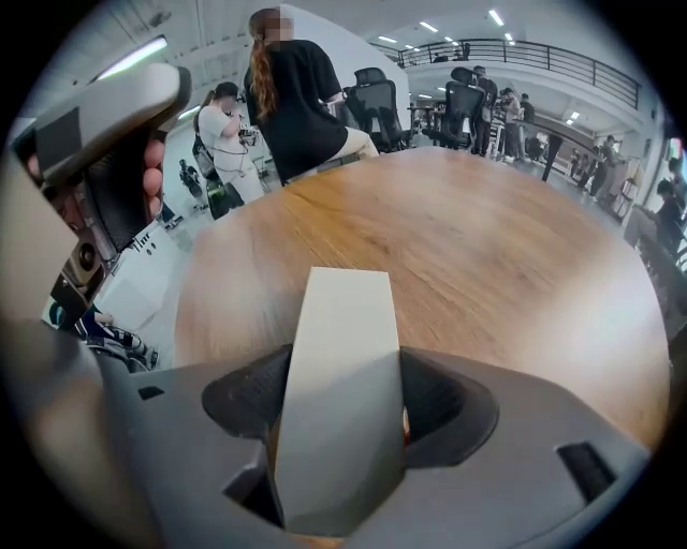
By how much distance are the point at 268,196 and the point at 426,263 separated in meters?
0.403

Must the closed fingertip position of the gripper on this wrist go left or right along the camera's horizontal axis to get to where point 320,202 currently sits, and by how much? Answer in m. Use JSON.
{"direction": "left", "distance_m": 0.039}

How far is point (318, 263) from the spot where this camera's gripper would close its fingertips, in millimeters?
98

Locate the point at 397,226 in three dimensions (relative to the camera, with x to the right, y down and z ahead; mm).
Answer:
(69, -58, 201)

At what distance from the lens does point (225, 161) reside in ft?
3.097

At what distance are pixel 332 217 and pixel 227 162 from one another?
1376 mm

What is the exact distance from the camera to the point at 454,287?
12.9 cm

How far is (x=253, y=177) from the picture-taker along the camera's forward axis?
1.130m

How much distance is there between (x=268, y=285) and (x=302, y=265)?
0.143 ft

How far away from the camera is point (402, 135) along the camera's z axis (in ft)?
4.397

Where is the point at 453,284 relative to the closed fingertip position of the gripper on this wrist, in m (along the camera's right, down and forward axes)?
(0.107, -0.041, 0.025)

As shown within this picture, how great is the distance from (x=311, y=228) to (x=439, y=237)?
0.171 m

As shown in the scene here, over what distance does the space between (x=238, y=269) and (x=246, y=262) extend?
0.58 inches

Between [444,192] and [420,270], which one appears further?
[444,192]

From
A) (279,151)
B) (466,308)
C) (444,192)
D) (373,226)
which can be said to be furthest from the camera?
(279,151)

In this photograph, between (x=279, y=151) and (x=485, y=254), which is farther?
(x=279, y=151)

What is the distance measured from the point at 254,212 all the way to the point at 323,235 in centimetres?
21.8

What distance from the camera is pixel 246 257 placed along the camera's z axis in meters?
0.212

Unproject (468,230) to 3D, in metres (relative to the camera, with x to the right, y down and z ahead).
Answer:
(0.160, -0.054, 0.176)

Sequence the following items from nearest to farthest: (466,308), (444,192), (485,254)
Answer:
(466,308) → (485,254) → (444,192)

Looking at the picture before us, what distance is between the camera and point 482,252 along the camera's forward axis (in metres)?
0.149

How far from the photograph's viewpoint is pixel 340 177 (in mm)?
376

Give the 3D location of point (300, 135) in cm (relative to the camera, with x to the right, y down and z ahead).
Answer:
(-19.1, -58.3, 56.1)

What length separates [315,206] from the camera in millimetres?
281

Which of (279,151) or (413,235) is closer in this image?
(413,235)

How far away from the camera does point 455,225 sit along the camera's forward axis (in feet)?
0.608
